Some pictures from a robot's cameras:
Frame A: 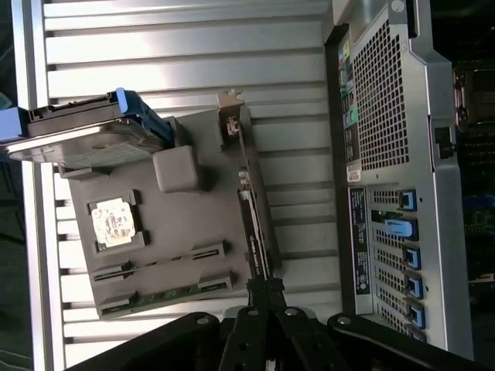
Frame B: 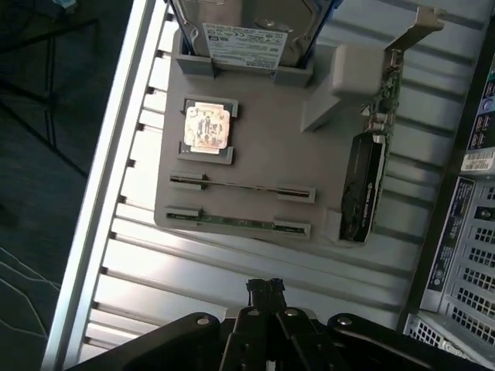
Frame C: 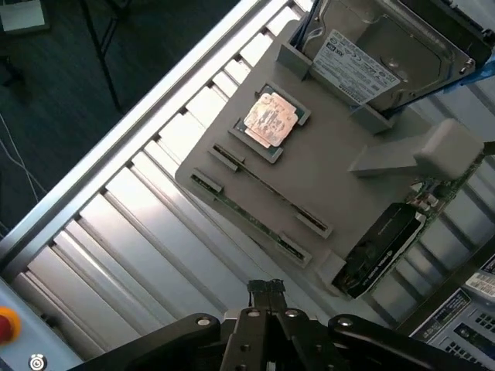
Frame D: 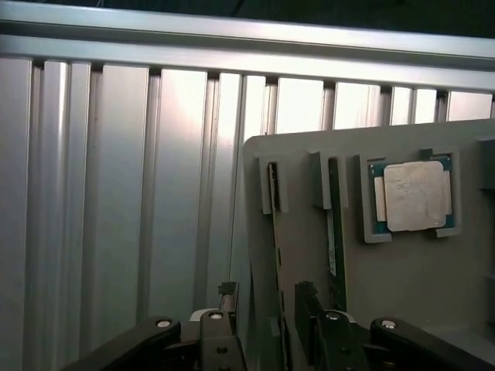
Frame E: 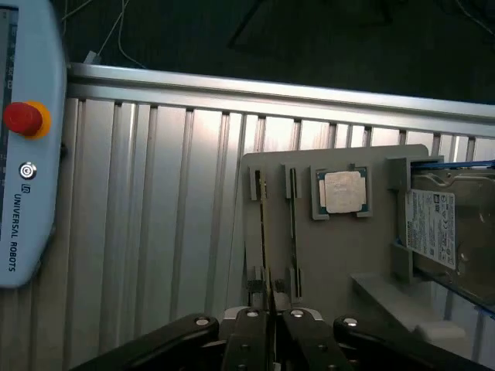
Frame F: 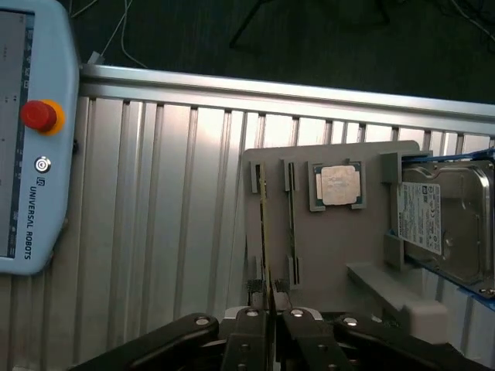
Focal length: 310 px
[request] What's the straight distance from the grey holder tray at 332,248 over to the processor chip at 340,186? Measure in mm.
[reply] Around 74 mm, point to point.
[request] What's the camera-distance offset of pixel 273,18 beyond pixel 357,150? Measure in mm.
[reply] That's about 803 mm.
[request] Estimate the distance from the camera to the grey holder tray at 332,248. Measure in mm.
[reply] Approximately 358 mm.
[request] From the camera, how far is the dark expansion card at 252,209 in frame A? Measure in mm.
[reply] Close to 271 mm.
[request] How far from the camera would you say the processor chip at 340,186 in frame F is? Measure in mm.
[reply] Around 342 mm.
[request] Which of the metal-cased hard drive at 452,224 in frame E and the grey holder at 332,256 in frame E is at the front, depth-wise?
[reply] The metal-cased hard drive.
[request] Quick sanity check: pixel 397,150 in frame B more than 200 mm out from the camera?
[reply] Yes
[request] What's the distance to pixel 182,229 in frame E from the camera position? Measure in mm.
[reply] Estimated at 340 mm.
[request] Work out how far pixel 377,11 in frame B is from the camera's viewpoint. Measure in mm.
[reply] Approximately 318 mm.
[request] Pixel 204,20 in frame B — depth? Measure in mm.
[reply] Around 213 mm.
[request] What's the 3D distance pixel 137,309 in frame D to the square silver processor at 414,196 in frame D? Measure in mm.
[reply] My estimate is 199 mm.
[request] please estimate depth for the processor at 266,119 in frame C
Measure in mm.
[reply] The camera is 299 mm from the processor at 266,119 in frame C.
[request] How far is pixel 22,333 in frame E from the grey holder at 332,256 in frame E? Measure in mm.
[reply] Somewhere around 361 mm.
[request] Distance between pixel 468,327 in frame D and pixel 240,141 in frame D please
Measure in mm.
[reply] It comes to 205 mm.
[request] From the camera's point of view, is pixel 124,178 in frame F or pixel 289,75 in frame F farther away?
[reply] Pixel 289,75 in frame F sits farther back.
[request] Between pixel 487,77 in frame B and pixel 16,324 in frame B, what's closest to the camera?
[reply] Pixel 487,77 in frame B, it seems.
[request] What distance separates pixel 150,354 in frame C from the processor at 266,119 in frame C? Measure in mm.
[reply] Estimated: 250 mm.
